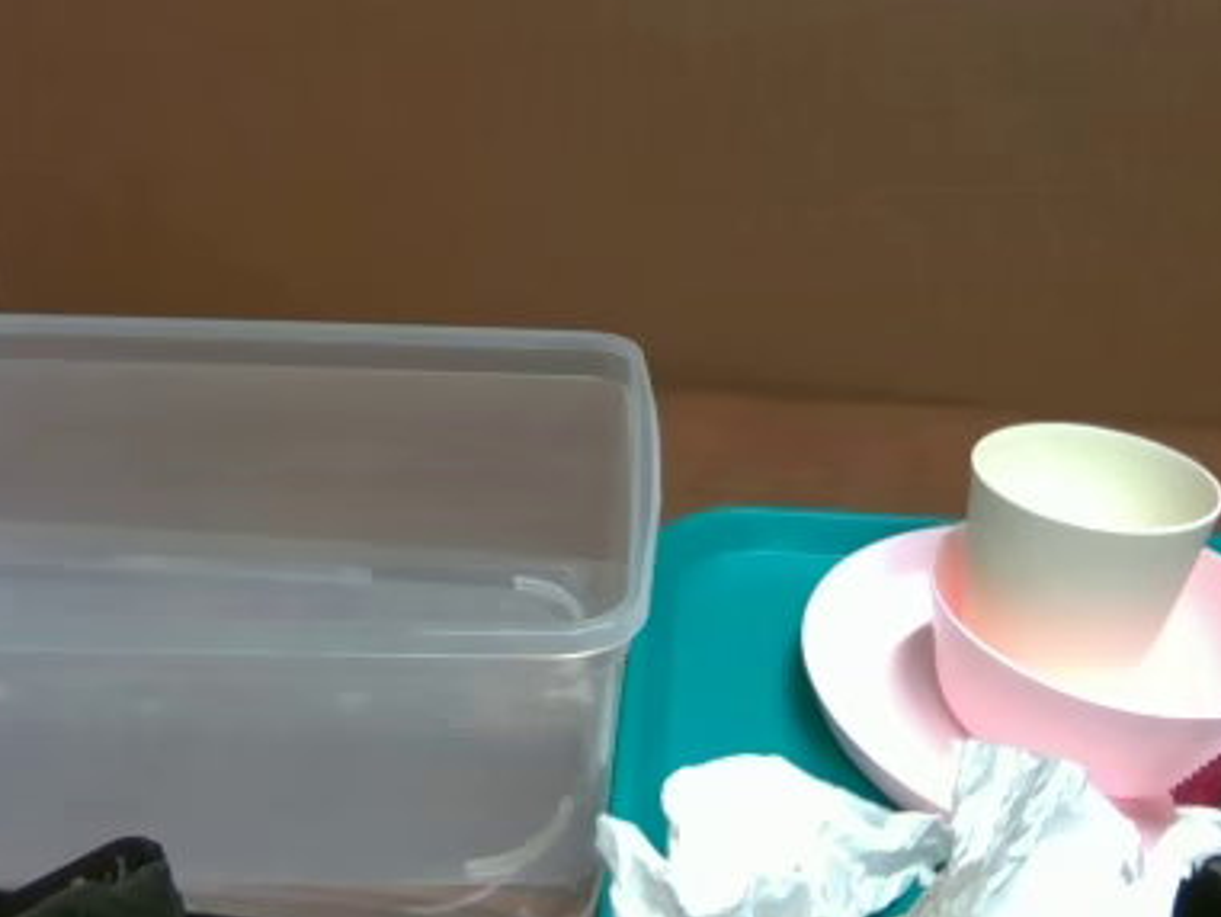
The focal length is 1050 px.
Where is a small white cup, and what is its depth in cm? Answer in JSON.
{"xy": [1094, 543], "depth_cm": 30.1}
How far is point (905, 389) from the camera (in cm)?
60.9
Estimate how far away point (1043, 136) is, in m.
0.533
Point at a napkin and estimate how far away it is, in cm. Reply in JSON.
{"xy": [937, 915], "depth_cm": 20.1}
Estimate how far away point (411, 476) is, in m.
0.402
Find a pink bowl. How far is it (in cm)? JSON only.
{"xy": [1209, 662], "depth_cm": 35.2}
